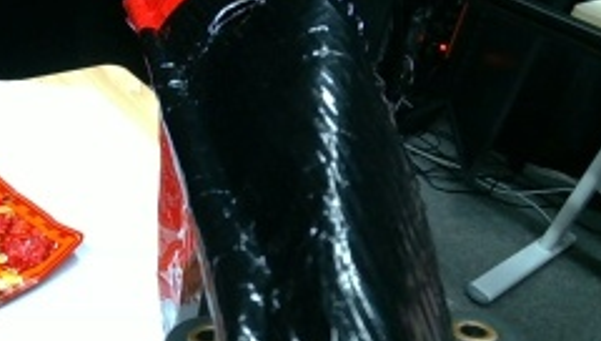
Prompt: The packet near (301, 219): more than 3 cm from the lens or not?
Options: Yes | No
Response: Yes

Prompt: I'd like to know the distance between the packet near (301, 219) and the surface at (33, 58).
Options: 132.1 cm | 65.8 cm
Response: 132.1 cm

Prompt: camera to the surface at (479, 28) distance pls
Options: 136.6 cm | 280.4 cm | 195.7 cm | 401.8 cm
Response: 195.7 cm

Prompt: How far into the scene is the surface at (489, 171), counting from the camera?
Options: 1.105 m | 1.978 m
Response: 1.978 m

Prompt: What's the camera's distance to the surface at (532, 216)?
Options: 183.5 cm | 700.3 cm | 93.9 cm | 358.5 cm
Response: 183.5 cm

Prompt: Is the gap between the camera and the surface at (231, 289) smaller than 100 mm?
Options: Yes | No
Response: Yes

